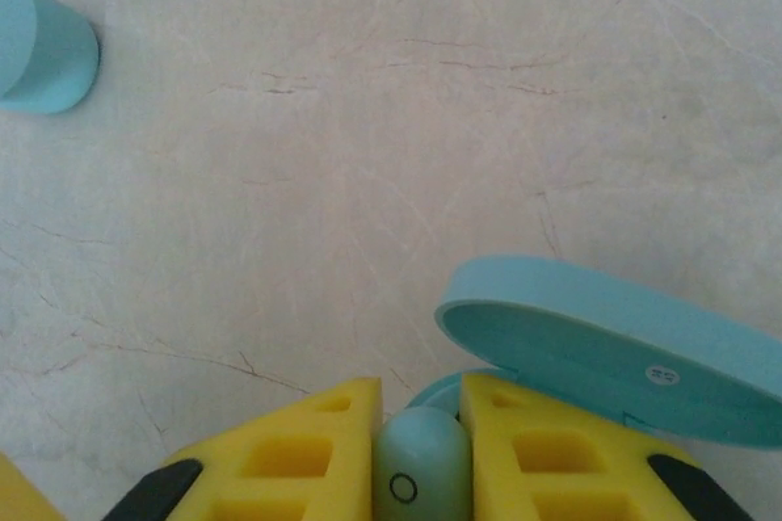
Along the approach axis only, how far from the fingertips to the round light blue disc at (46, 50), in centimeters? 9.8 cm ahead.
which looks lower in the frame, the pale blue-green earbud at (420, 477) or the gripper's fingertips In the frame, the pale blue-green earbud at (420, 477) appears lower than the gripper's fingertips.
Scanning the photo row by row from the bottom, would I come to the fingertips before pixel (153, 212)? Yes.
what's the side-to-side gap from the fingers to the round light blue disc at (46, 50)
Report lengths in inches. 4.6 in to the left or so.
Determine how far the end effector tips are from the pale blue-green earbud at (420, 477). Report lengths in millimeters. The pale blue-green earbud at (420, 477) is 25 mm away.
